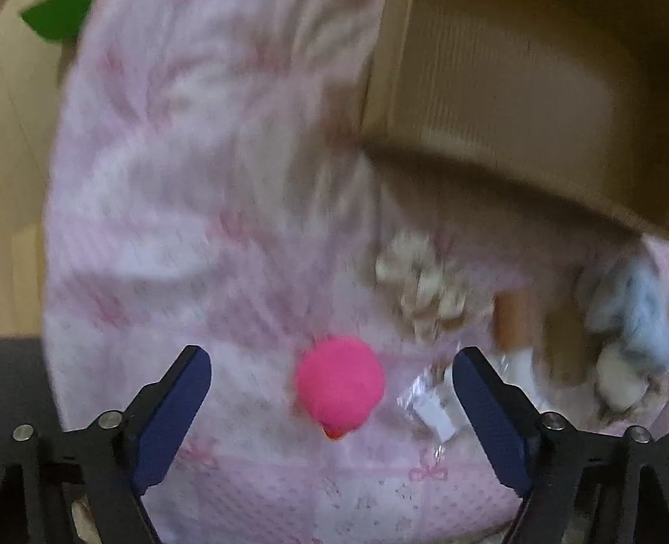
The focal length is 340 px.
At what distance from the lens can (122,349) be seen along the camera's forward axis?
0.509 ft

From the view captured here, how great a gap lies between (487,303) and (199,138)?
7.48 inches

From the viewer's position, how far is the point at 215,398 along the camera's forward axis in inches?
6.49

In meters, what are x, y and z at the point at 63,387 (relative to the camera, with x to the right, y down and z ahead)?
(-0.159, 0.071, 0.148)

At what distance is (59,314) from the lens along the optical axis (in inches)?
5.85

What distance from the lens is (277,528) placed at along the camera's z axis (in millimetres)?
149

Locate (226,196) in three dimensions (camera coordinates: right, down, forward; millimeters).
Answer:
(-57, -39, 171)

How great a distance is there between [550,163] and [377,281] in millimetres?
148

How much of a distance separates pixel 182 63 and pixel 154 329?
170mm

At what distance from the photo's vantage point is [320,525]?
150 millimetres

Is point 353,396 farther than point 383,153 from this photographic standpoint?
No

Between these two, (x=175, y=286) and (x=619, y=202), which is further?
(x=619, y=202)

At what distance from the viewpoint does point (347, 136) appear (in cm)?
18.0

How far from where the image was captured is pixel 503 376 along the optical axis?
7.17 inches

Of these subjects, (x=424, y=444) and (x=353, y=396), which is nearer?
(x=353, y=396)

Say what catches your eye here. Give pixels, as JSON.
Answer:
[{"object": "round pink rubber duck", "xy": [340, 383]}]

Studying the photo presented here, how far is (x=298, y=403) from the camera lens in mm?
170

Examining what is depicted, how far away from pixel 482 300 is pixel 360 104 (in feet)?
0.442
